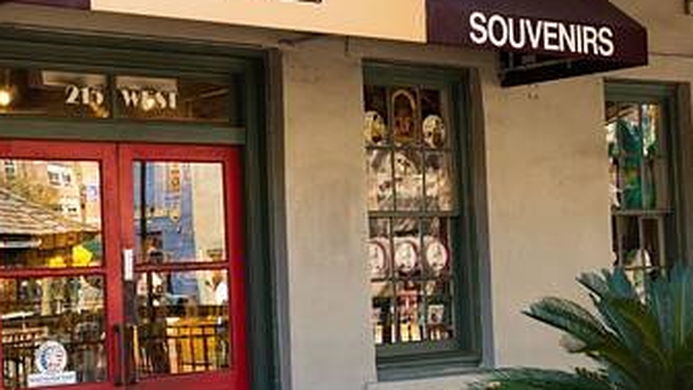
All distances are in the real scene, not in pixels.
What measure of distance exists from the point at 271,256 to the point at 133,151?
1.06 metres

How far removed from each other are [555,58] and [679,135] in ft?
8.17

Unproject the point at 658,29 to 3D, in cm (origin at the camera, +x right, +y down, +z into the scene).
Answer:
(235, -125, 1125)

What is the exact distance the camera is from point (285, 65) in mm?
8714

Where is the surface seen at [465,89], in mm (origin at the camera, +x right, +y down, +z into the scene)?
(798, -710, 10011)

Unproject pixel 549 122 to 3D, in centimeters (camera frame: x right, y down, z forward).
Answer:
(141, -50, 1035)

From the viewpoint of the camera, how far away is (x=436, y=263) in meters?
9.87

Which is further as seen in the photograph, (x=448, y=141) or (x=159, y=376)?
(x=448, y=141)

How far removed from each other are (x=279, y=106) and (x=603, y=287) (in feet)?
9.70

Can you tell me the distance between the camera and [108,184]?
8243 mm

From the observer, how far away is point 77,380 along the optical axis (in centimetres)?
805

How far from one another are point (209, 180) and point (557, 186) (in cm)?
280

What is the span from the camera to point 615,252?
439 inches

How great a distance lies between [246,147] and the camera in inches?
348

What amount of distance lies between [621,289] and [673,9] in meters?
5.69

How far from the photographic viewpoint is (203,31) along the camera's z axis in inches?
332

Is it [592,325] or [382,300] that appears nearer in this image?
[592,325]

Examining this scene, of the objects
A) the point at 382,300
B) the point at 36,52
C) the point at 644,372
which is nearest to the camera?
the point at 644,372

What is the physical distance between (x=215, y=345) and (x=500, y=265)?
86.5 inches

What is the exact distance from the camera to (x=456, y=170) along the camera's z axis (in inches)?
393

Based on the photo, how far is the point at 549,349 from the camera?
1020cm

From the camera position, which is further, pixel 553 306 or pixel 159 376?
pixel 159 376

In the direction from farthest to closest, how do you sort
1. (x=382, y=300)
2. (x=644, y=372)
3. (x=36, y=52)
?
(x=382, y=300)
(x=36, y=52)
(x=644, y=372)
